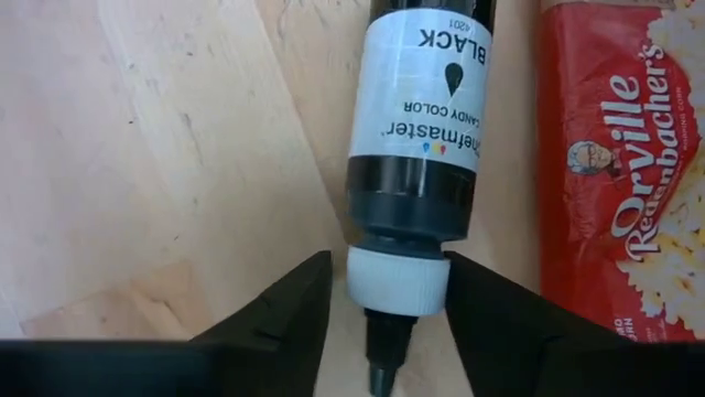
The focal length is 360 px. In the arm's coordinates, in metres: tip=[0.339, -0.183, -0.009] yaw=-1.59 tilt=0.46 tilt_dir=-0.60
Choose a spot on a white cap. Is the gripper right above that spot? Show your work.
White cap: pixel (398, 285)
Going straight down, the gripper lands at: (388, 264)
Offset right in the picture ≈ -0.006 m (as if seen from straight overhead; perspective puts the point's pixel right of the landing spot)
Offset up in the picture ≈ -0.001 m
Picture right, in the arm's axes = (cos(yaw), sin(yaw)) = (cos(-1.59), sin(-1.59)) = (-0.019, -1.000)
Picture up, in the arm's axes = (-sin(yaw), cos(yaw)) = (1.000, -0.019)
Move = offset right × picture right + offset up × picture up = -0.006 × (-0.019, -1.000) + (-0.001) × (1.000, -0.019) = (-0.001, 0.006) m
New position = tip + move = (0.339, -0.183) + (-0.001, 0.006) = (0.338, -0.177) m
Length of the move = √((-0.001)² + 0.006²) = 0.006 m
Lined up (within 0.02 m)? 0.006 < 0.02, so yes
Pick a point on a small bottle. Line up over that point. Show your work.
Small bottle: pixel (420, 108)
Going straight down, the gripper lands at: (388, 264)
Offset right in the picture ≈ -0.002 m
Offset up in the picture ≈ 0.041 m
Picture right, in the arm's axes = (cos(yaw), sin(yaw)) = (cos(-1.59), sin(-1.59)) = (-0.019, -1.000)
Picture up, in the arm's axes = (-sin(yaw), cos(yaw)) = (1.000, -0.019)
Move = offset right × picture right + offset up × picture up = -0.002 × (-0.019, -1.000) + 0.041 × (1.000, -0.019) = (0.041, 0.001) m
New position = tip + move = (0.339, -0.183) + (0.041, 0.001) = (0.380, -0.182) m
Length of the move = √(0.041² + 0.001²) = 0.041 m
Lined up already (within 0.02 m)? 0.041 ≥ 0.02, so no
